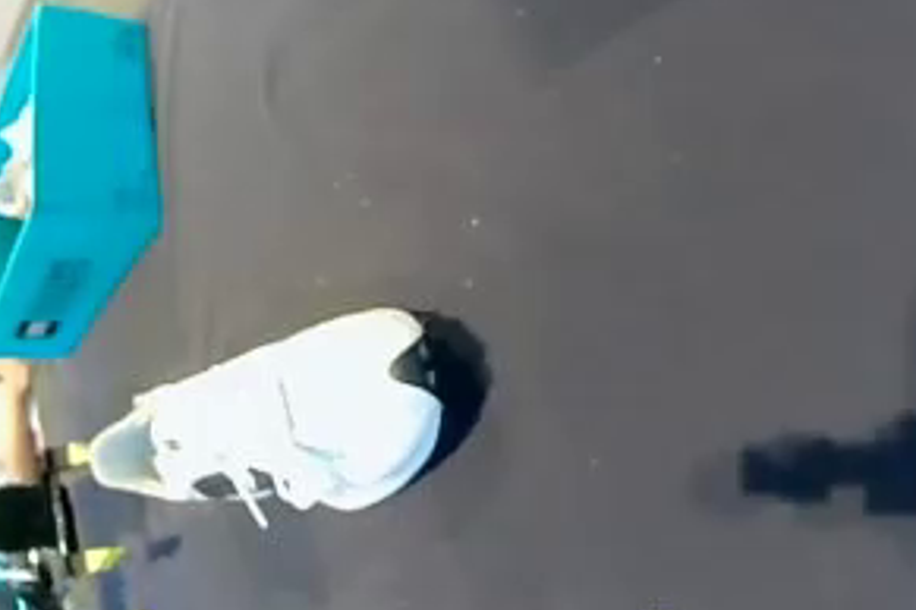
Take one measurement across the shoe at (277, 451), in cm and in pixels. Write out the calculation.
Real size ≈ 9.1 cm
Edges: (241, 357), (299, 506)
Size in pixels = √((299 - 241)² + (506 - 357)²) = 160 px
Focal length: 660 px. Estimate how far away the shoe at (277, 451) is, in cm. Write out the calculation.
Depth = focal length × real size / size in pixels = 660 × 9.1 / 160 = 37.5 cm
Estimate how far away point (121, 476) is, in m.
0.453
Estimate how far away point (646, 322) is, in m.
0.283
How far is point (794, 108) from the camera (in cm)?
22.4
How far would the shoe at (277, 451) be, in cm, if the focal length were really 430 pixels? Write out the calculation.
Depth = focal length × real size / size in pixels = 430 × 9.1 / 160 = 24.5 cm
